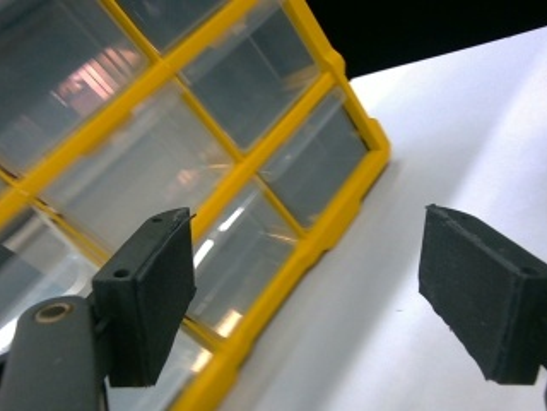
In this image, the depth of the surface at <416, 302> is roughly 0.257m.
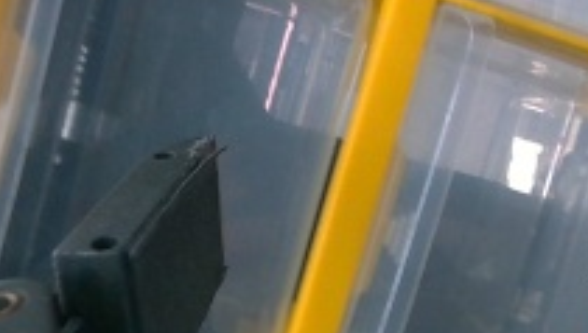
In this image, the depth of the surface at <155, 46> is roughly 0.152m.
